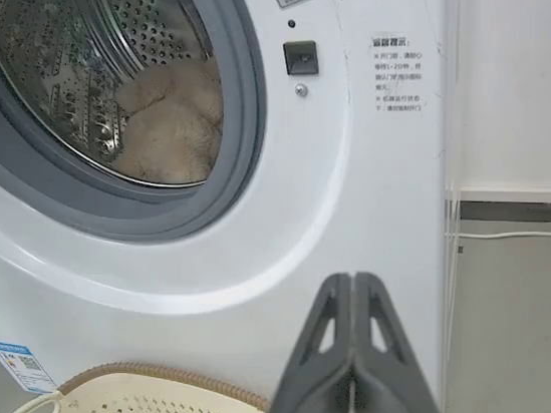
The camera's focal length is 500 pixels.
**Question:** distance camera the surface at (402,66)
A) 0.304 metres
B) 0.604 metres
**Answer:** A

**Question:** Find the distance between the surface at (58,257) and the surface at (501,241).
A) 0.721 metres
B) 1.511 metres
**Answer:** A

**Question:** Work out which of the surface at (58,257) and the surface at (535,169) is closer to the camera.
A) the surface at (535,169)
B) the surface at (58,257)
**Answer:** B

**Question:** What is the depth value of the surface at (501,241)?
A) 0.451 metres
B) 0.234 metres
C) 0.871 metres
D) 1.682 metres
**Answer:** C

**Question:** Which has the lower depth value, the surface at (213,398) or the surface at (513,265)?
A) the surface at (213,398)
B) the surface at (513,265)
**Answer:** A

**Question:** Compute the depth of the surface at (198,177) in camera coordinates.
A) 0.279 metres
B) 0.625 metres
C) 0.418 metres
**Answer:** B

